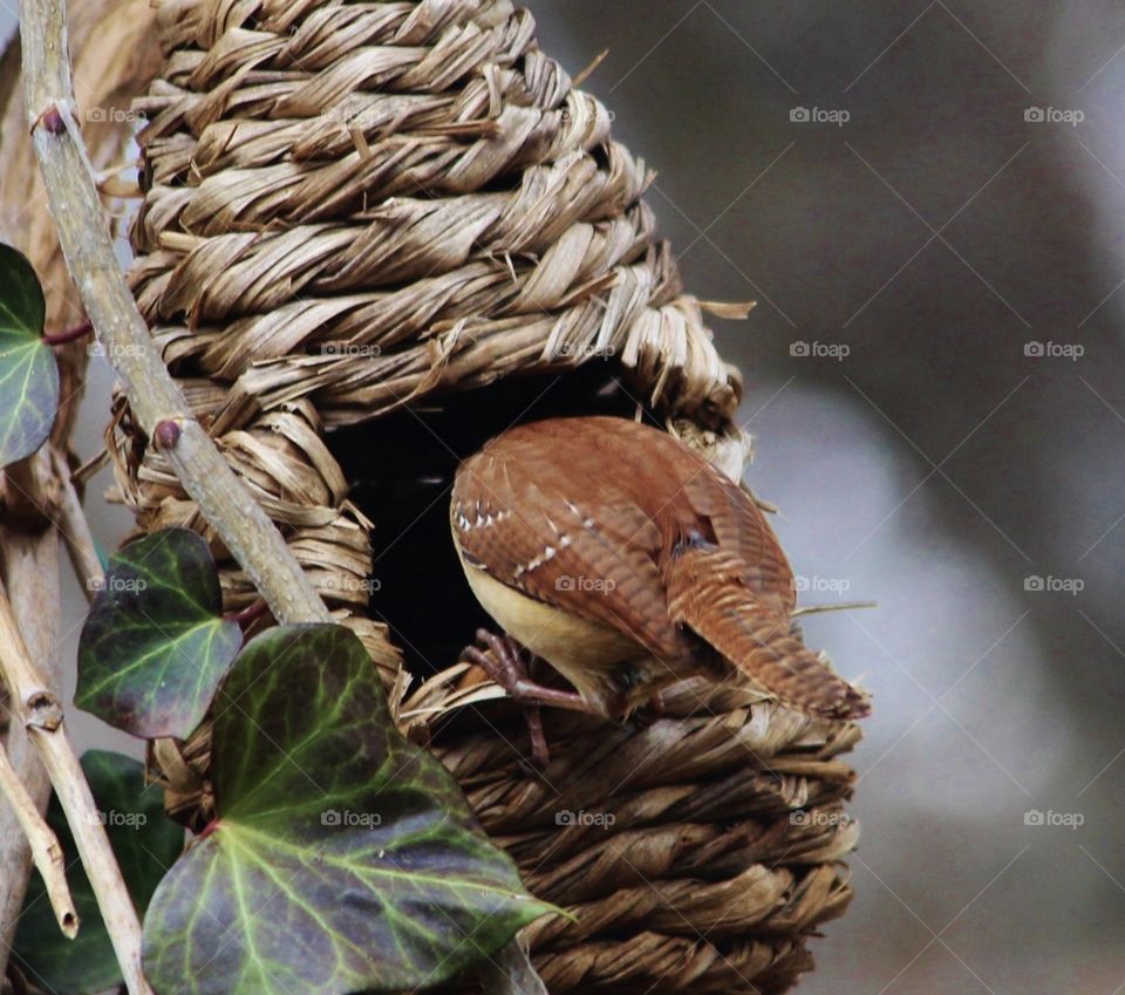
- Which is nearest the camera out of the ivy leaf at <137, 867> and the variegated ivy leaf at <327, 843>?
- the variegated ivy leaf
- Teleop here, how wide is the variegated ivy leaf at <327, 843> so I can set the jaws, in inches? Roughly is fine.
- 2 inches
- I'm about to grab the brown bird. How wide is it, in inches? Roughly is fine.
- 2 inches
